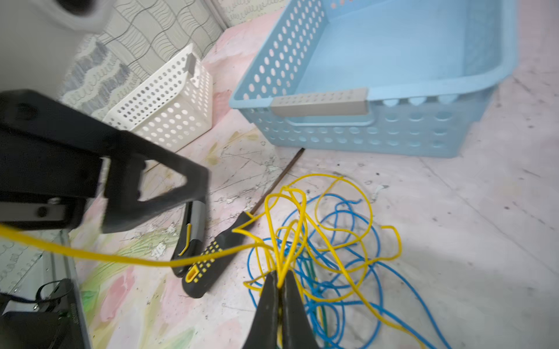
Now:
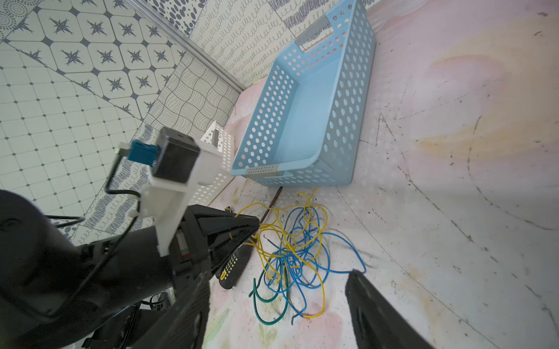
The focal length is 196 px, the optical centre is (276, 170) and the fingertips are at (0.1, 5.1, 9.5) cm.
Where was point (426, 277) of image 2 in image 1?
out of view
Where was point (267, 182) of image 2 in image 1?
[289, 134]
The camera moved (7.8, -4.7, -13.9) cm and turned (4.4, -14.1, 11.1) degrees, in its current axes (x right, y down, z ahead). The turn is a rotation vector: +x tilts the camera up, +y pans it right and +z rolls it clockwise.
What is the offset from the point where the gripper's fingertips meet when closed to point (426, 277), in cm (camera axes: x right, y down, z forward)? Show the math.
Same point in image 1: out of view, so can't triangulate
Depth ~ 16.8 cm
Right of the camera ~ 12.8 cm
Down from the camera ~ 8.6 cm
From the fingertips = (right, down, depth) - fingertips = (12.8, 8.6, 16.8) - (0.1, 5.1, 9.5) = (12.7, 3.5, 7.3) cm
Between the fingers? no
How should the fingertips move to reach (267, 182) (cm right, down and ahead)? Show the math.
Same point in image 1: (289, 134)
Lens distortion: small
Corrected for the turn = (289, 134) rotated by (-4.4, 14.1, -11.1) degrees = (332, 141)
Shift in x = 332 - 267 = 65 px
Pixels from centre = 332 - 276 = 56 px
Depth = (focal length * move right - pixels from centre * move ahead) / shift = (196 * 7.8 - 56 * (-13.9)) / 65 = (1528.8 - (-778.4)) / 65 = 2307.2 / 65 = 35.5 cm
Right of the camera ~ -1.8 cm
Down from the camera ~ 1.9 cm
From the fingertips = (right, down, depth) - fingertips = (-1.8, 1.9, 35.5) - (0.1, 5.1, 9.5) = (-1.9, -3.2, 26.0) cm
Between the fingers? no
